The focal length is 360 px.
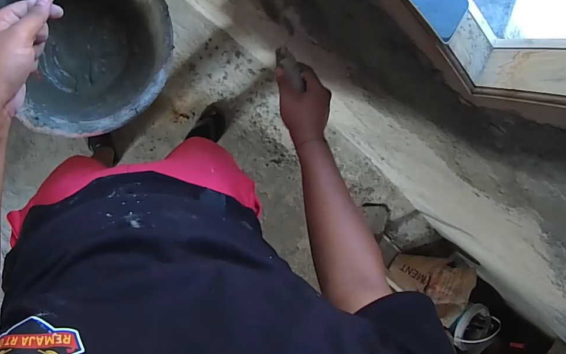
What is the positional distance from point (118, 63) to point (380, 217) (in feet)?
4.425

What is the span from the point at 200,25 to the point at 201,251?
3.507 feet

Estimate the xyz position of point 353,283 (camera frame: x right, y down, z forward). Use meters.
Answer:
(0.091, 0.131, 0.429)

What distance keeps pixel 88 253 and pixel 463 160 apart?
671mm

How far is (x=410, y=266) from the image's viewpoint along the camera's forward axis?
5.674 feet

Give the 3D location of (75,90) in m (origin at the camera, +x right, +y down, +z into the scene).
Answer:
(-0.389, -0.160, 0.589)

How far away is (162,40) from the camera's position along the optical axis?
0.496m

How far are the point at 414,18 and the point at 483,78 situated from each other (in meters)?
0.131

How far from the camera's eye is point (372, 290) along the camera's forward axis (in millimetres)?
425

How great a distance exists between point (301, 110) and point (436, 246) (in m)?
1.631

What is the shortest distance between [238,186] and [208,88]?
0.781 metres

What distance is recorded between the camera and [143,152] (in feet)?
4.162

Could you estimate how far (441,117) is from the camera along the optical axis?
57.1 cm

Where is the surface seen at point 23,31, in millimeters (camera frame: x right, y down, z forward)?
(-216, -121, 229)

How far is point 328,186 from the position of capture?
1.702 ft

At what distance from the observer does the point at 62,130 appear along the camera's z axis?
1.477ft

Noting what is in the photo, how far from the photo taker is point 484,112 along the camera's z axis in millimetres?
435

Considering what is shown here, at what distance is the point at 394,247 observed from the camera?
5.886ft
